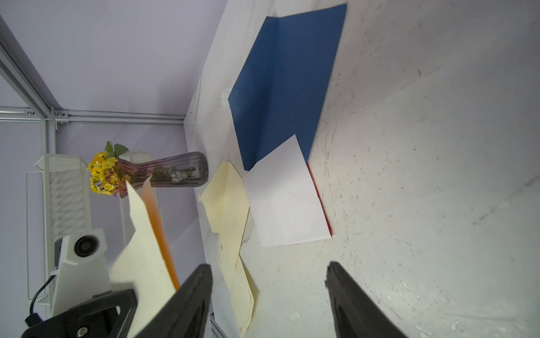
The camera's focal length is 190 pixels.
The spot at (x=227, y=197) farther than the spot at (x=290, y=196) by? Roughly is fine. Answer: 200 millimetres
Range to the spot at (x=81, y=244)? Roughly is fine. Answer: 212 millimetres
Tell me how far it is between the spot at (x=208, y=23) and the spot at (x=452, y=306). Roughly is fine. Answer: 556 millimetres
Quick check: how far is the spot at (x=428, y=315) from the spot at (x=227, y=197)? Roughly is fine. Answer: 393 millimetres
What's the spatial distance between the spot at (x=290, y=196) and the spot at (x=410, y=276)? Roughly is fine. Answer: 148 millimetres
